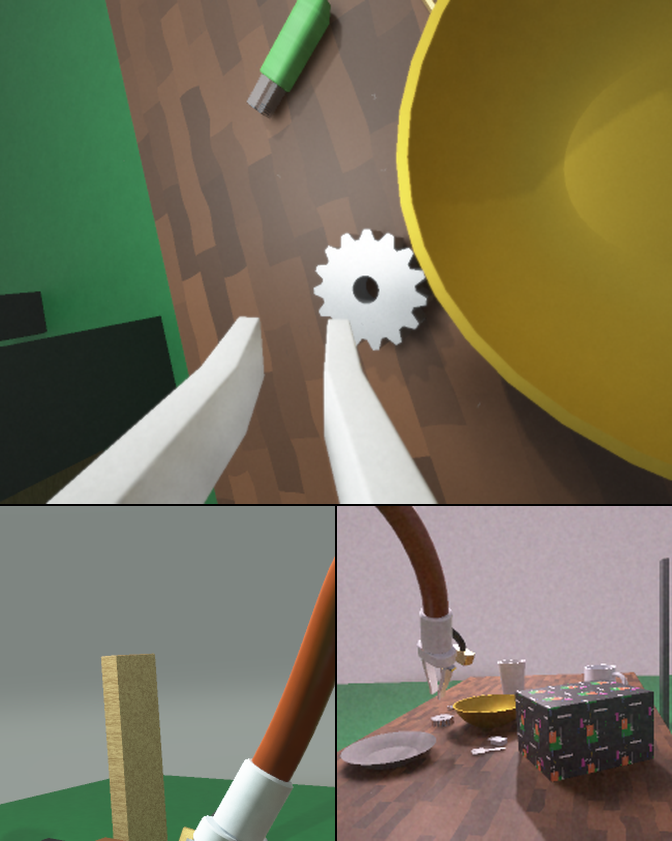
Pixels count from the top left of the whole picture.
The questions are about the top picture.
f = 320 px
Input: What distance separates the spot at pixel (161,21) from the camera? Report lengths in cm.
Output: Somewhere near 19.8 centimeters.
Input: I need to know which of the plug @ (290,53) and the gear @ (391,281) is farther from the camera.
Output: Probably the plug.
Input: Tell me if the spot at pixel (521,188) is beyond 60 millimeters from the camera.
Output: yep
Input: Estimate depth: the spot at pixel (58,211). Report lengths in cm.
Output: 175.3 centimeters from the camera.
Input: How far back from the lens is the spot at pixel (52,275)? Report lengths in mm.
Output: The spot at pixel (52,275) sits about 1784 millimeters away.
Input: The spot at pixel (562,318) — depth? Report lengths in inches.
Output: Maybe 3.6 inches.
